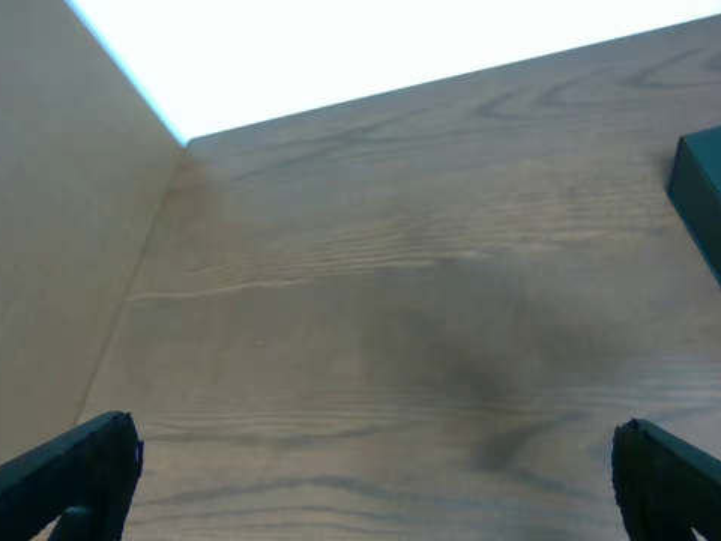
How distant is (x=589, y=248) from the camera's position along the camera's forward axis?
0.506 metres

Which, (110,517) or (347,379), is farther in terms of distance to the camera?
(347,379)

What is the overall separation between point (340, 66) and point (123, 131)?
0.346 m

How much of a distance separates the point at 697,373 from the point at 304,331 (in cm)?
39.2

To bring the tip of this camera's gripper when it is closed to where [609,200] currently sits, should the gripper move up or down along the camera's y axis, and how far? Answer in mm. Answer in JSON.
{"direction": "up", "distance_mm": 112}

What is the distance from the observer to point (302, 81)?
78.9 cm

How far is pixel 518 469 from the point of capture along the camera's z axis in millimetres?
411

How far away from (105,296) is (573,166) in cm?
63.3

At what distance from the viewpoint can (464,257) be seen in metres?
0.553

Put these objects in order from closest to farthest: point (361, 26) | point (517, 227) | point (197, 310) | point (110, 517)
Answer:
point (110, 517) < point (517, 227) < point (197, 310) < point (361, 26)

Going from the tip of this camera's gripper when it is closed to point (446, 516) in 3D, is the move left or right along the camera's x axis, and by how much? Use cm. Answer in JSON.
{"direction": "right", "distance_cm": 7.1}

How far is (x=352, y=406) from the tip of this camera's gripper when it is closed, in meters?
0.415

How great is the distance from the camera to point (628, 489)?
8.8cm

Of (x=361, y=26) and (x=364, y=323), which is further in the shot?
(x=361, y=26)

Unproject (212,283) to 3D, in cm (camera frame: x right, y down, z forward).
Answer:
(-20.0, 1.7, 66.7)

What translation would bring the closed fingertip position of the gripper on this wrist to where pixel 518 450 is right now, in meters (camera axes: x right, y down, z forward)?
(0.136, 0.123, 0.325)

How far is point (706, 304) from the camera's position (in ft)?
1.424

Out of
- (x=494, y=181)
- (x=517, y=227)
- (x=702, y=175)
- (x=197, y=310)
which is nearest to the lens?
(x=702, y=175)

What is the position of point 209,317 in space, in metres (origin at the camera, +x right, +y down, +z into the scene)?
(-0.193, 0.061, 0.633)

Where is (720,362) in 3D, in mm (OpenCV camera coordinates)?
(309, 79, 404)

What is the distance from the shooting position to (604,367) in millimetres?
435

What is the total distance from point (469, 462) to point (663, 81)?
528 millimetres

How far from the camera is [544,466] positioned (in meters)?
0.406

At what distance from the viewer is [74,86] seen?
0.676 meters

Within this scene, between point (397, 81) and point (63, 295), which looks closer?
point (63, 295)

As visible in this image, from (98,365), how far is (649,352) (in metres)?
0.648

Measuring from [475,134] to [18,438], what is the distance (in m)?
0.657
